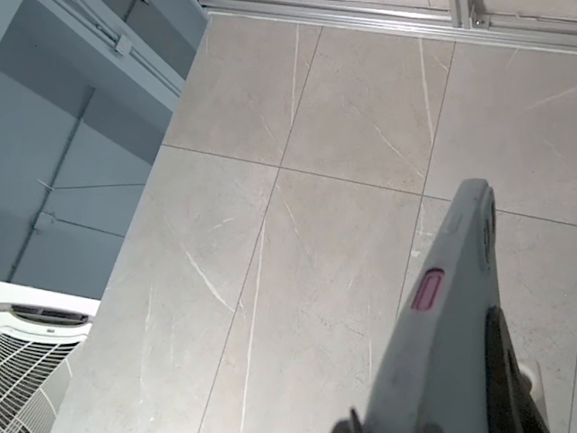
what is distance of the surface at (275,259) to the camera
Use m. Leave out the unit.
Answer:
0.857
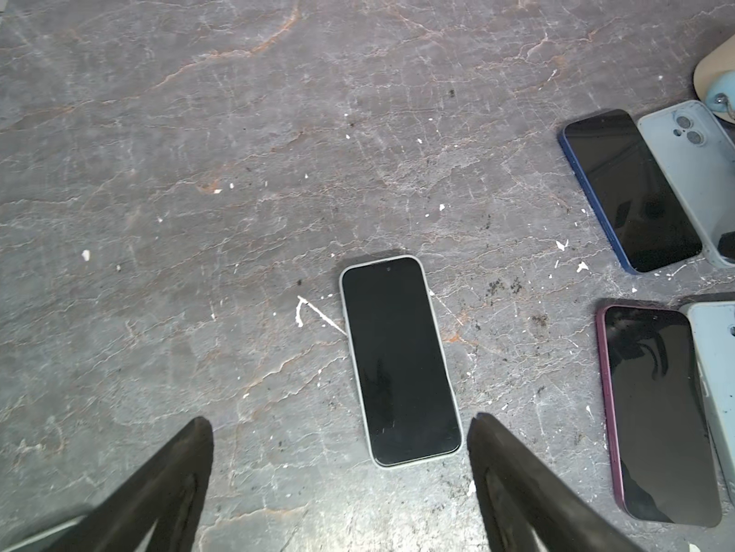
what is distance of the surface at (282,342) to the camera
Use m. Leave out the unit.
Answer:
0.260
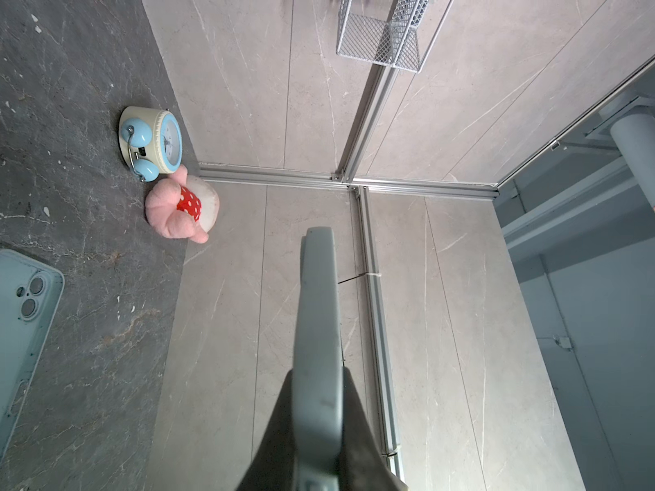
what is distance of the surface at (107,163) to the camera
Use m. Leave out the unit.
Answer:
0.325
